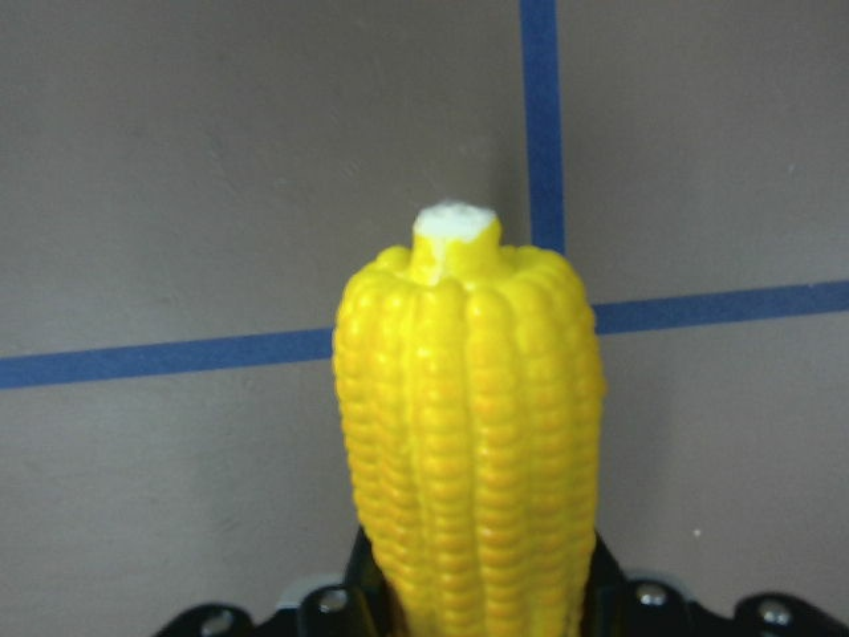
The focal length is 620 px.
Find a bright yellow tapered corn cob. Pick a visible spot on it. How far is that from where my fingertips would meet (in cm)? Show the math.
Where the fingertips would meet: at (473, 542), depth ≈ 16.0 cm
Bright yellow tapered corn cob: at (467, 364), depth ≈ 10.5 cm
Ahead = object depth - fingertip depth = 10.5 - 16.0 = -5.5 cm
Right of the fingertips ≈ -0.5 cm
Down from the fingertips ≈ -5.0 cm
Total distance = √(ahead² + right² + down²) = √((-5.5)² + (-0.5)² + (-5.0)²) = 7.4 cm
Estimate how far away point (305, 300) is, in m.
0.186
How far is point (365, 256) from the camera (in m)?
0.183
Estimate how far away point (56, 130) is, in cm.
17.0
